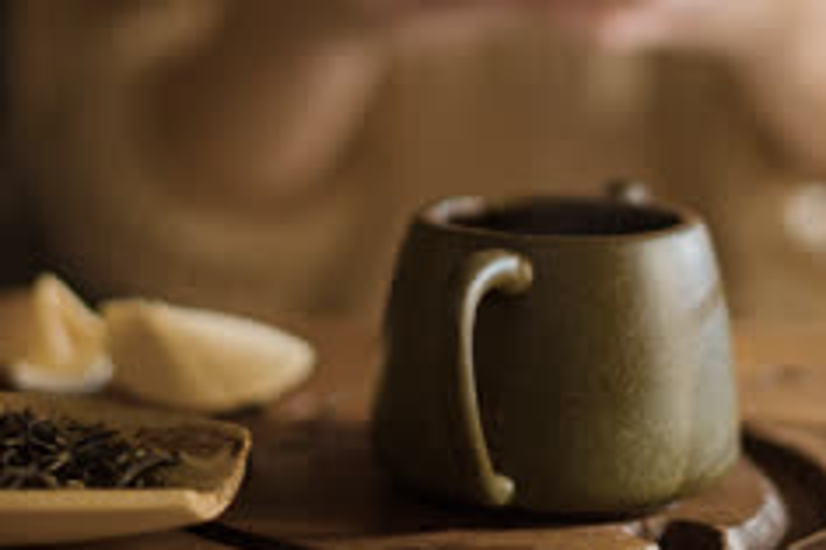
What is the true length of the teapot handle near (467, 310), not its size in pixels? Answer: Roughly 2.2 in.
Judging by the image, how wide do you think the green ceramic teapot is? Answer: Roughly 3.2 in.
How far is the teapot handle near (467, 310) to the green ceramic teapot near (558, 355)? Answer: Roughly 1.1 in.
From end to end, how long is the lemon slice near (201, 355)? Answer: Roughly 2.1 in.
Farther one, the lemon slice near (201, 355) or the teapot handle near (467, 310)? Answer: The lemon slice.
